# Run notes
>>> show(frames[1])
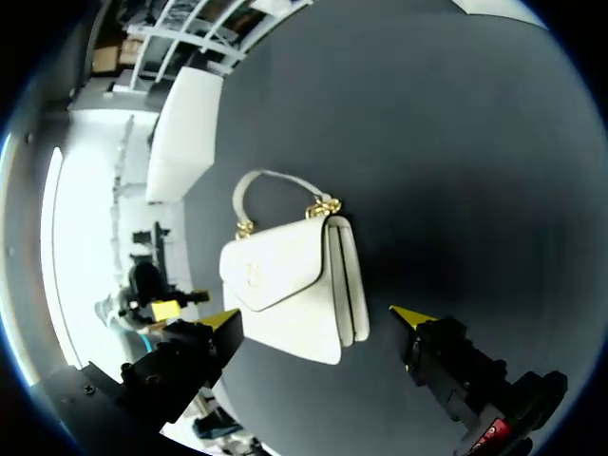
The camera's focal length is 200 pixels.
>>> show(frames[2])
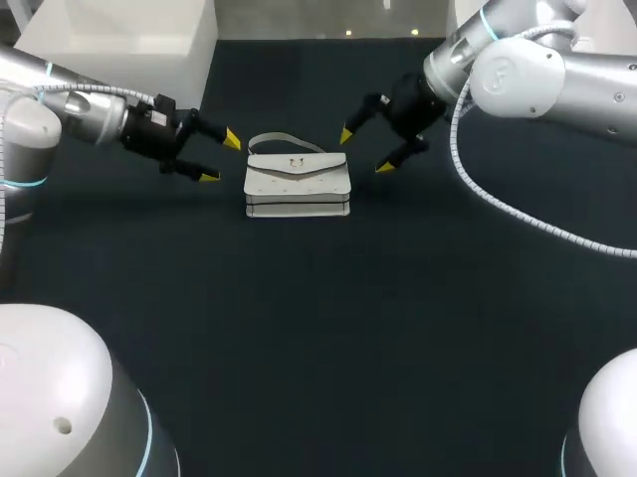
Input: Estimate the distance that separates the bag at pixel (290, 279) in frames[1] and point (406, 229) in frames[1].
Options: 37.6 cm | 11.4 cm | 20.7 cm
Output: 11.4 cm
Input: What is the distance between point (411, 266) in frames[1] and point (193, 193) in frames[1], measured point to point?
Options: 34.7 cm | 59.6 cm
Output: 59.6 cm
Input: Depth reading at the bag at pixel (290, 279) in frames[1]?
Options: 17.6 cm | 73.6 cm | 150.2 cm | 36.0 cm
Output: 17.6 cm
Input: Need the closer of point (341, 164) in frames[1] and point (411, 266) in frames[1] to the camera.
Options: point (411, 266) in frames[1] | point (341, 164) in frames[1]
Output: point (411, 266) in frames[1]
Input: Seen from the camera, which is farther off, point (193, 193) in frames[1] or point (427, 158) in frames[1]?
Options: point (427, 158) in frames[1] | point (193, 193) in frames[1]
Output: point (193, 193) in frames[1]
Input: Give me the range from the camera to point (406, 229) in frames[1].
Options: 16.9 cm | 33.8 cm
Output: 16.9 cm
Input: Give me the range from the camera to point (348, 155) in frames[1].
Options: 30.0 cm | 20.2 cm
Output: 20.2 cm
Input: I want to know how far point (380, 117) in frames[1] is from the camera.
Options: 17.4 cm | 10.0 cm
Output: 17.4 cm
